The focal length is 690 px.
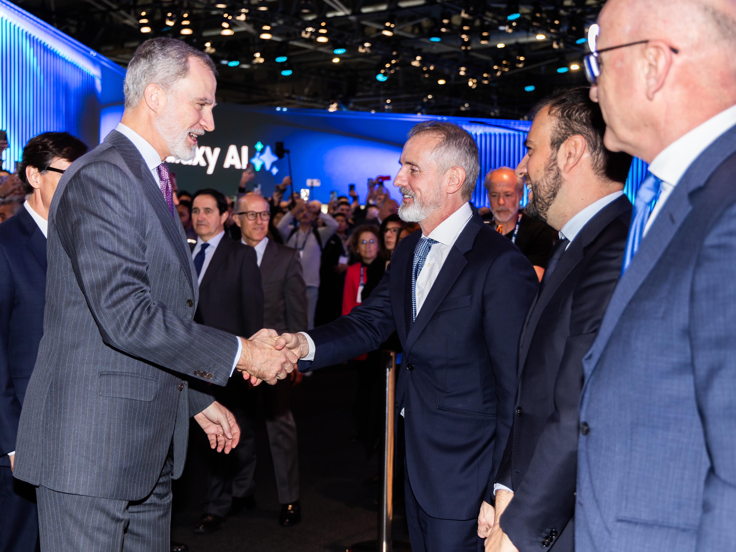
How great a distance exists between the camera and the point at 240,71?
69.7 ft

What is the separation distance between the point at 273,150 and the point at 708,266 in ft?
51.4

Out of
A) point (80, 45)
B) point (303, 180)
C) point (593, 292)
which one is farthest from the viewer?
point (303, 180)

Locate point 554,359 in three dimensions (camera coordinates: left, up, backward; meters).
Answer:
(-0.45, -0.20, -1.65)

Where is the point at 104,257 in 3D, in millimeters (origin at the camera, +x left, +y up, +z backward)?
(738, 52, -1951)

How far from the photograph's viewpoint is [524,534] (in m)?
1.47

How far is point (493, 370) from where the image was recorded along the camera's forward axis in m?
2.26

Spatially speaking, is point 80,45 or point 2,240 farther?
point 80,45

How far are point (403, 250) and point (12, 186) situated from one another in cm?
426

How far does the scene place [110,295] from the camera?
1949 mm

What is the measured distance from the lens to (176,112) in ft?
7.53

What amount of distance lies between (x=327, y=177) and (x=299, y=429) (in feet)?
36.4

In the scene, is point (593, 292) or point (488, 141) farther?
point (488, 141)

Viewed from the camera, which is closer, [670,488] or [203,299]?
[670,488]

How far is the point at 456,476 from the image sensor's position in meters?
2.26

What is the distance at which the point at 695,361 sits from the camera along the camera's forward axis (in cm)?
99

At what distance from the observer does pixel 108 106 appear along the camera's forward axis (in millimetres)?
12735

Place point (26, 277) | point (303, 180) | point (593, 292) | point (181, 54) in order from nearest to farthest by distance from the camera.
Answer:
1. point (593, 292)
2. point (181, 54)
3. point (26, 277)
4. point (303, 180)

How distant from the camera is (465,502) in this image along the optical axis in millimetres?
2247

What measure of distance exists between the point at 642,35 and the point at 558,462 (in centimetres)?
87

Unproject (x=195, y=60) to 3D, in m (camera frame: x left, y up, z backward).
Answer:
(0.58, 0.73, -2.35)

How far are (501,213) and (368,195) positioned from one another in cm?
804

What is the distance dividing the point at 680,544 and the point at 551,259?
36.7 inches
